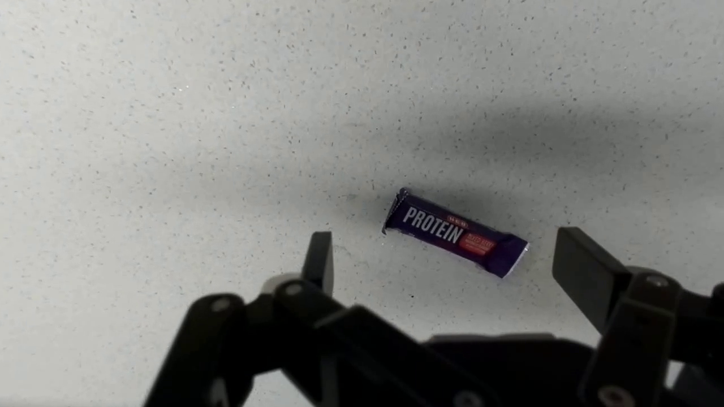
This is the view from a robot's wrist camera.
Between the surface at [259, 221] and the surface at [326, 254], the one closer to the camera is the surface at [326, 254].
Between the surface at [535, 147] and the surface at [212, 312], the one closer to the camera is the surface at [212, 312].
Between the surface at [269, 165] and the surface at [536, 331], the one closer to the camera is the surface at [269, 165].
The surface at [123, 314] appears at a camera distance of 473 mm.
In the real scene, the surface at [123, 314] and the surface at [259, 221] are separated by 211 mm, point to point.
A string stretched from the surface at [326, 254] to the surface at [212, 312] would measure 45 mm.
The Euclidean distance from the surface at [269, 165] to the surface at [536, 331] measures 344 mm.
